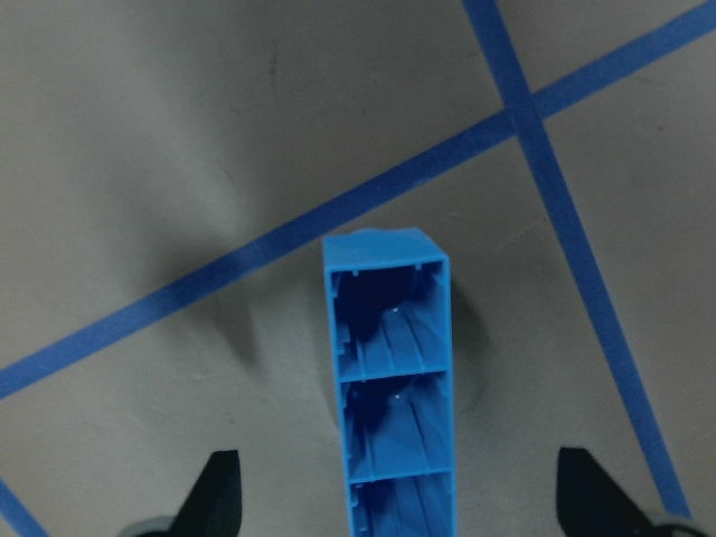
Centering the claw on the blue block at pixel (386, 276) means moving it 0.004 m left and 0.053 m up.
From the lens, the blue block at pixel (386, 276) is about 0.177 m away.
